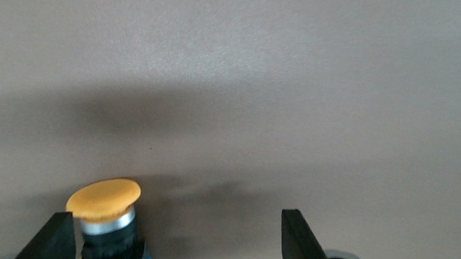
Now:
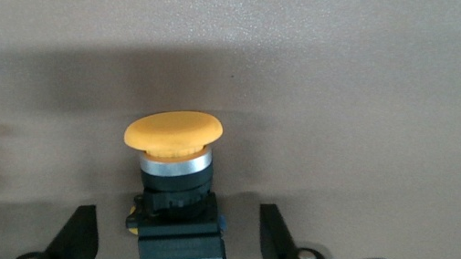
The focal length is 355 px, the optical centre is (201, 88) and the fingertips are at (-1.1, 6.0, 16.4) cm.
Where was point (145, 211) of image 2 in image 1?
out of view
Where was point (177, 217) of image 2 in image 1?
out of view
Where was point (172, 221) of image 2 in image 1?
out of view
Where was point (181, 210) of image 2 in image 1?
[112, 258]
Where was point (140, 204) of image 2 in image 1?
[82, 256]
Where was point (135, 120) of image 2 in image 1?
[76, 191]
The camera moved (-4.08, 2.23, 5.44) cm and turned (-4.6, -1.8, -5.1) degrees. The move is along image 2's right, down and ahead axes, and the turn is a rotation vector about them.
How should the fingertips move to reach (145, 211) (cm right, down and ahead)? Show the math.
Match in image 1: out of view, so can't triangulate
Depth by eye ≈ 14.7 cm
Right of the camera = (x − centre x) × depth ÷ focal length = (145 − 201) × 14.7 ÷ 355 = -2.3 cm
Down from the camera = (y − centre y) × depth ÷ focal length = (211 − 88) × 14.7 ÷ 355 = 5.1 cm
Offset = (right, down, depth) − fingertips = (-2.3, 5.1, 14.7) − (-1.1, 6.0, 16.4) = (-1.2, -0.9, -1.7) cm
Between the fingers? maybe
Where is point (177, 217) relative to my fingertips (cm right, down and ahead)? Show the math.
Match in image 1: out of view, so can't triangulate
Depth by eye ≈ 14.5 cm
Right of the camera = (x − centre x) × depth ÷ focal length = (177 − 201) × 14.5 ÷ 355 = -1.0 cm
Down from the camera = (y − centre y) × depth ÷ focal length = (217 − 88) × 14.5 ÷ 355 = 5.3 cm
Offset = (right, down, depth) − fingertips = (-1.0, 5.3, 14.5) − (-1.1, 6.0, 16.4) = (0.1, -0.7, -1.9) cm
Between the fingers? yes
